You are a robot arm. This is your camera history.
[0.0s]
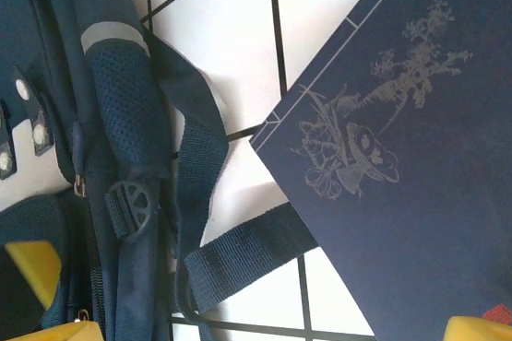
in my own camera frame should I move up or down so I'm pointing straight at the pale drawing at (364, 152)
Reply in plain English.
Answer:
In the gripper's camera frame, the direction toward the pale drawing at (364, 152) is up.
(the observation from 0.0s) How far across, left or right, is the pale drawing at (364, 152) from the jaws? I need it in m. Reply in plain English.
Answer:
The off-center distance of the pale drawing at (364, 152) from the gripper centerline is 0.036 metres right.
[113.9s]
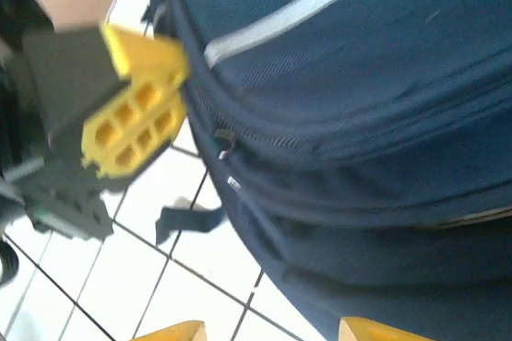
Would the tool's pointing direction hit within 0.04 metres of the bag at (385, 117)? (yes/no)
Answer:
No.
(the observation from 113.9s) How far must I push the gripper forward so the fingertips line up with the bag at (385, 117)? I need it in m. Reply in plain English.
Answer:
The bag at (385, 117) lies ahead of the gripper tips, along the gripper axis, by 0.032 metres.
